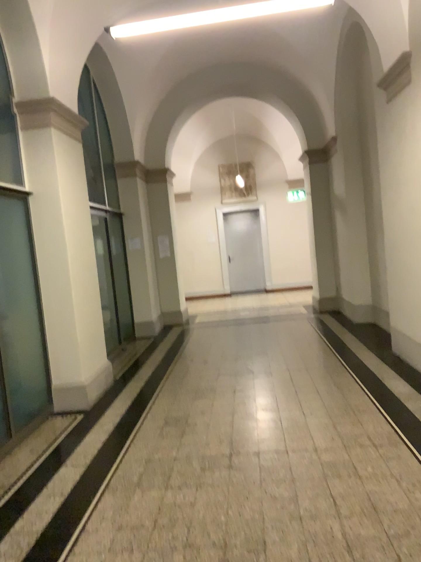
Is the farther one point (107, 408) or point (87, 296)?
point (87, 296)

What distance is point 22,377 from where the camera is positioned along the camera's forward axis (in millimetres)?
4211

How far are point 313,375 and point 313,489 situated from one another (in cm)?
208

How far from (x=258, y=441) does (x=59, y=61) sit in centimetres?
392

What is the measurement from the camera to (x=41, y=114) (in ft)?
14.7

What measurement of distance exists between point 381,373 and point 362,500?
6.62ft

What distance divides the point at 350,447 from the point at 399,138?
3030 mm

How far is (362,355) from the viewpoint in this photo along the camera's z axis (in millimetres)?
4961

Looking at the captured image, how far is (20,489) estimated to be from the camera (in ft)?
10.1

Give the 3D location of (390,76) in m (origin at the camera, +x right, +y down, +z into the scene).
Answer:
(1.85, -2.02, 4.80)

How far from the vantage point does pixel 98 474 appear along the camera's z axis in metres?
3.26

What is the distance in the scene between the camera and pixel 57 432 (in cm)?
405

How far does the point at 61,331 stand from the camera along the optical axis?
4.66 m

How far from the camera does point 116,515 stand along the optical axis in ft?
8.77

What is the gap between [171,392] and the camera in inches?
192

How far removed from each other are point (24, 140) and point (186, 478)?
3.38 m

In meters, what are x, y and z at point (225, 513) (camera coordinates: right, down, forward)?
(0.09, 1.31, 2.58)

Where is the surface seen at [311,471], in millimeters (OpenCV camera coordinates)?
(645, 1247, 2977)

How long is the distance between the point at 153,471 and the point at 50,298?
2162 mm
